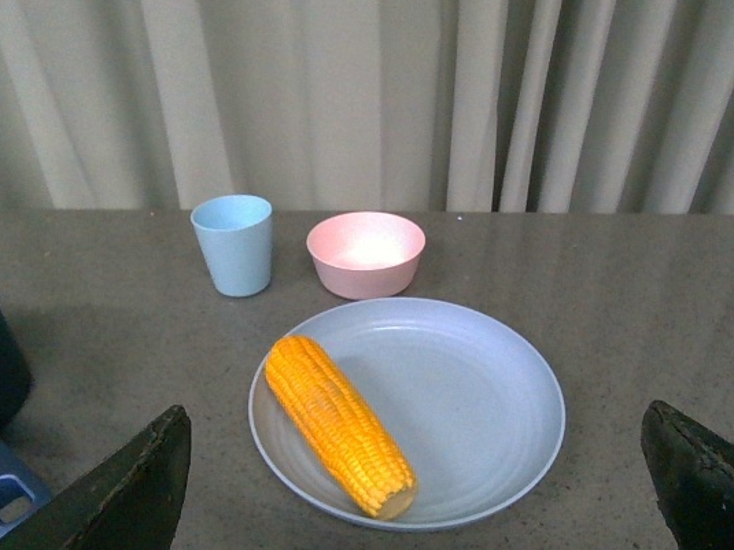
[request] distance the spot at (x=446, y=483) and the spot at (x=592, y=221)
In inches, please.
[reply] Close to 18.3 in.
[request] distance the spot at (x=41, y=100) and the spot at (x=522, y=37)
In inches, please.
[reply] Close to 22.2 in.
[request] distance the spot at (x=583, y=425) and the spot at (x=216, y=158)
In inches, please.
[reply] Close to 20.1 in.
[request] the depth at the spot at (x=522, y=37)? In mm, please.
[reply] Depth: 609 mm.
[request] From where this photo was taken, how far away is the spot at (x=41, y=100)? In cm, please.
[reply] Its depth is about 65.8 cm.
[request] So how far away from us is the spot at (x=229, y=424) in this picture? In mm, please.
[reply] It's roughly 405 mm from the lens.
